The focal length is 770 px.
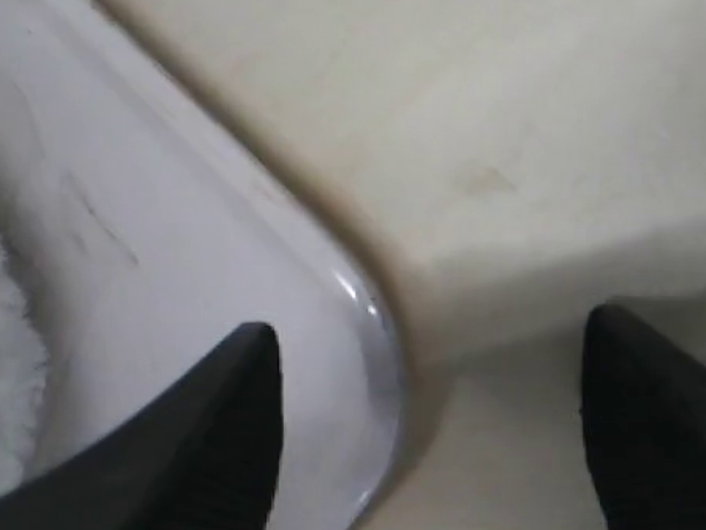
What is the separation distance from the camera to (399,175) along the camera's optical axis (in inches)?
5.36

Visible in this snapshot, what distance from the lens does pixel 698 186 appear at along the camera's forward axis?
0.359 feet

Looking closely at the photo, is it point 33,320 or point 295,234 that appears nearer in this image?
point 295,234

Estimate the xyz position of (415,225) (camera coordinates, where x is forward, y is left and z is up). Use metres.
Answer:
(0.137, -0.011, 0.007)

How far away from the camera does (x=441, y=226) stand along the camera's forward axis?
5.26 inches

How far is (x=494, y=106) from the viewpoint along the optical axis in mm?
124

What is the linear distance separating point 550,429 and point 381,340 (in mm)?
34

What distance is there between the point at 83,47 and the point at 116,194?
0.034 metres

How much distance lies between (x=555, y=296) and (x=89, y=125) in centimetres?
11.4

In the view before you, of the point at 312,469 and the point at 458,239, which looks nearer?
the point at 458,239

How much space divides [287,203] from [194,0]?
0.046 metres

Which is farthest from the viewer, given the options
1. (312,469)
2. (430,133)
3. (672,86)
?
(312,469)

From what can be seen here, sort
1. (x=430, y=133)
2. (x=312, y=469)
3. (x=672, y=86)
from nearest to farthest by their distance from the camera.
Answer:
(x=672, y=86) < (x=430, y=133) < (x=312, y=469)

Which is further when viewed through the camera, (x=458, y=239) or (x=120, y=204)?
(x=120, y=204)

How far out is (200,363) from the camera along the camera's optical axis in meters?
0.104

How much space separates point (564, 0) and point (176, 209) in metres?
0.093

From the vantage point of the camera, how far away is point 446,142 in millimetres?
130

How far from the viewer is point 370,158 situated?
0.456 ft

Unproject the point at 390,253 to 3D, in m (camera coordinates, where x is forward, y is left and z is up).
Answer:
(0.141, -0.007, 0.002)

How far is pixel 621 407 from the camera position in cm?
10.1

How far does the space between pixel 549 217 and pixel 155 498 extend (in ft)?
0.249

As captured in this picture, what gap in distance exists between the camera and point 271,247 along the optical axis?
0.155 m

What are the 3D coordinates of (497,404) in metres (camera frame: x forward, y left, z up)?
(0.135, -0.025, -0.024)
